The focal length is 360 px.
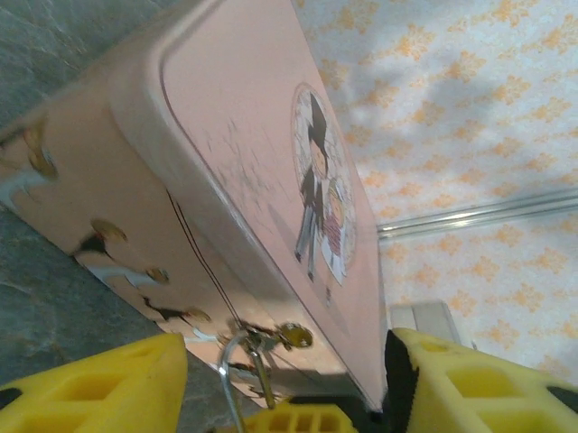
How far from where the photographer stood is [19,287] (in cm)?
12.9

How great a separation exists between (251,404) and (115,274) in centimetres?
15.1

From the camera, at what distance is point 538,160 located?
2.259 feet

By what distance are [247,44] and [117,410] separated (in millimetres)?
134

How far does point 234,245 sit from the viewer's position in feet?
0.378

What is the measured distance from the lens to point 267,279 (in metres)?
0.125

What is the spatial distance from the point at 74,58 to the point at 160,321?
13.5 centimetres

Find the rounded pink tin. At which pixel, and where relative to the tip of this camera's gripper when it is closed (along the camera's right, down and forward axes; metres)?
[245,135], offset (-0.015, -0.063, 0.030)

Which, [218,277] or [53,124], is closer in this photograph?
[53,124]

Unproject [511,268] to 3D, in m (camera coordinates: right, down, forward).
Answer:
(0.493, 0.111, 0.764)

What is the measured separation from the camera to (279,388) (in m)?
0.200

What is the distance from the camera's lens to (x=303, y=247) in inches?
6.04

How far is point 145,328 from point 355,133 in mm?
552

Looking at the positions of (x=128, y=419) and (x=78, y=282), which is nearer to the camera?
(x=128, y=419)

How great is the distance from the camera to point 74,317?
14.6cm

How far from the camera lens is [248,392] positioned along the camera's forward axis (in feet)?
0.763

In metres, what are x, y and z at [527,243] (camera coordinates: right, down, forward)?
(0.534, 0.057, 0.772)

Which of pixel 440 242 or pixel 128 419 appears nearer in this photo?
pixel 128 419
